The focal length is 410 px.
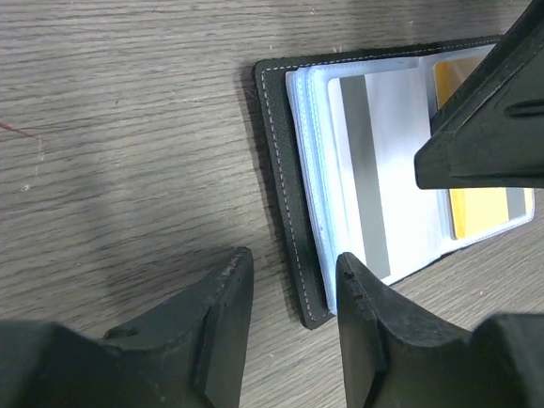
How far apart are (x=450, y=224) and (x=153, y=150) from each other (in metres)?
0.136

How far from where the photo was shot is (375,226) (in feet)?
0.545

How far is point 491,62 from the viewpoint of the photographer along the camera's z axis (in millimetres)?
132

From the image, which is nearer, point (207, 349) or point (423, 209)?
point (207, 349)

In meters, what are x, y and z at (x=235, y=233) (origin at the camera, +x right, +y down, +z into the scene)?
(-0.013, 0.011, 0.150)

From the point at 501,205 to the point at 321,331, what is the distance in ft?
0.372

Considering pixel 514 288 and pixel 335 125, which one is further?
pixel 514 288

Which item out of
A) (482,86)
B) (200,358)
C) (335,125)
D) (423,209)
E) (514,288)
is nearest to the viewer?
(200,358)

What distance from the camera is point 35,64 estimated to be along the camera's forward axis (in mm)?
118

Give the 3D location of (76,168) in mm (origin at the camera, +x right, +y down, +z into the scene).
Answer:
(-58, -10, 125)

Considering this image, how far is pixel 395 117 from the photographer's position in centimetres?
16.8

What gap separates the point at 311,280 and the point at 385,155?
6.0cm

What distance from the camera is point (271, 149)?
14.6 cm

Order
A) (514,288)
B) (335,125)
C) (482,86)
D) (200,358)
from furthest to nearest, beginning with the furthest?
(514,288) > (335,125) > (482,86) > (200,358)

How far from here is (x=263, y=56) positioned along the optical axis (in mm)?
150

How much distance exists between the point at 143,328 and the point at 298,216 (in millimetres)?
84

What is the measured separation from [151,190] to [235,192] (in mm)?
29

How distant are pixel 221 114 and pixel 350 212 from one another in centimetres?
6.2

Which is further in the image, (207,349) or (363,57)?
(363,57)

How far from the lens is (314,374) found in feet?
0.563

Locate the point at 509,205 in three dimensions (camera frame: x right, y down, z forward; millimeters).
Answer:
(124, 1, 203)

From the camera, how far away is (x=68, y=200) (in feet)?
0.408

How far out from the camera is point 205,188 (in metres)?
0.143
